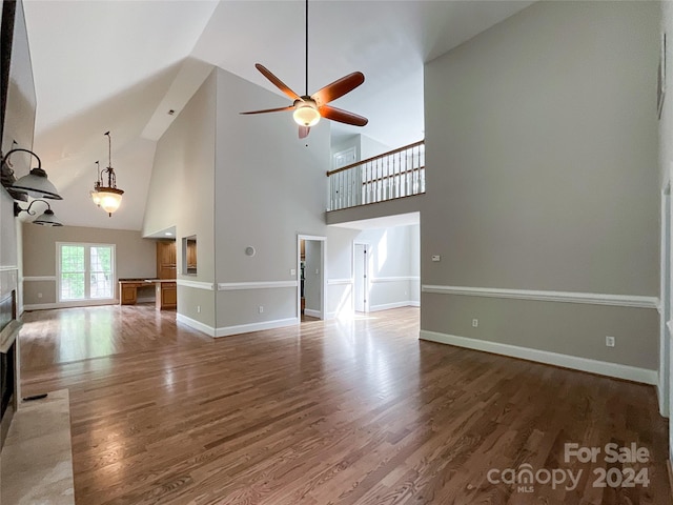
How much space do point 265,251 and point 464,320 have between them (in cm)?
382

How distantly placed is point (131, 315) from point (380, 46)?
852 centimetres

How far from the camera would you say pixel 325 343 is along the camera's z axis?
16.6 ft

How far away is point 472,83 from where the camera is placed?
188 inches

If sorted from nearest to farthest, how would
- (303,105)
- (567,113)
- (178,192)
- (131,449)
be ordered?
(131,449) < (303,105) < (567,113) < (178,192)

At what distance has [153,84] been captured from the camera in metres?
5.17

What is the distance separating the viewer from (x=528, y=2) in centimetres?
416

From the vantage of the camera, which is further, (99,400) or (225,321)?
(225,321)

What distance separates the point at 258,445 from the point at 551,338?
382 cm

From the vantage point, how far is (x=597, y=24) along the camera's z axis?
3682 millimetres

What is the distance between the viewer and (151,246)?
11.0 m

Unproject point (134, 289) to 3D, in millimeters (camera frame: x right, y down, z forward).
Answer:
(-6785, 1251, 10133)

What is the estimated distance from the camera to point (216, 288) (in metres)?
5.39

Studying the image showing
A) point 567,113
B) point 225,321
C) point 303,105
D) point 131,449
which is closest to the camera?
point 131,449

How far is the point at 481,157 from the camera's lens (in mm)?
4617

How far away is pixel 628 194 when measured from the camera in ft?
11.4

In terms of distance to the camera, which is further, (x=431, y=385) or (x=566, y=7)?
(x=566, y=7)

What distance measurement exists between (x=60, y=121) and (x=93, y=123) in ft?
3.58

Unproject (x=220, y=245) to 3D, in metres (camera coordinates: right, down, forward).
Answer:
(-2.09, -0.12, 5.43)

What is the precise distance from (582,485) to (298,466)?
1.74m

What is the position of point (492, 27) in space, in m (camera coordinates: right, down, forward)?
(2.35, -3.39, 4.56)

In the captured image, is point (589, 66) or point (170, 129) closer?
point (589, 66)

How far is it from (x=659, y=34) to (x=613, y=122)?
2.93 ft
